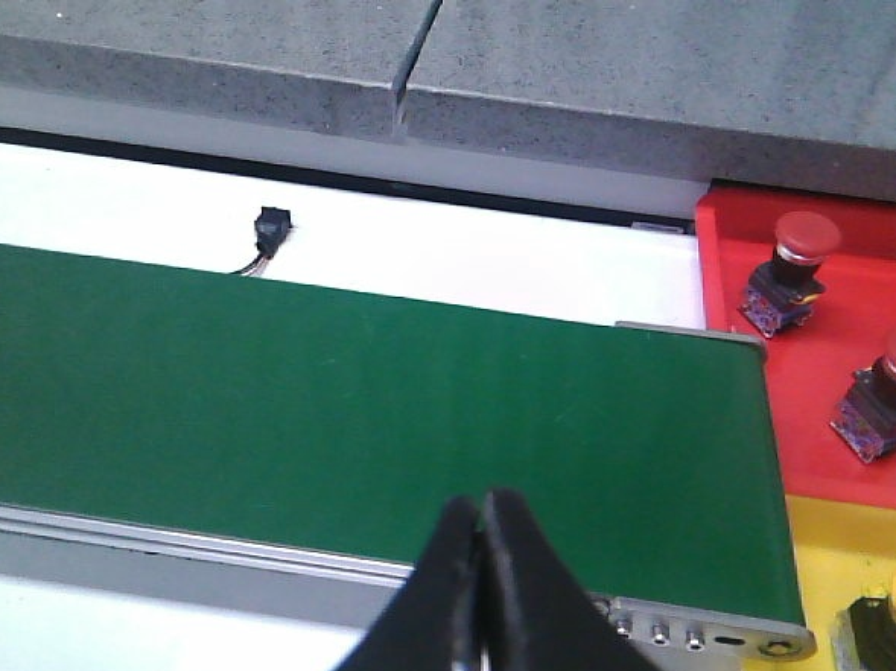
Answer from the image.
For alignment with the red button at pixel [803, 232], what lateral step should the arm take, in cm? Answer in JSON. Positive means left.
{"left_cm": -18.6}

Distance the end effector must still advance to come level with the red button at pixel [803, 232], in cm? Answer in JSON.
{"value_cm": 34.0}

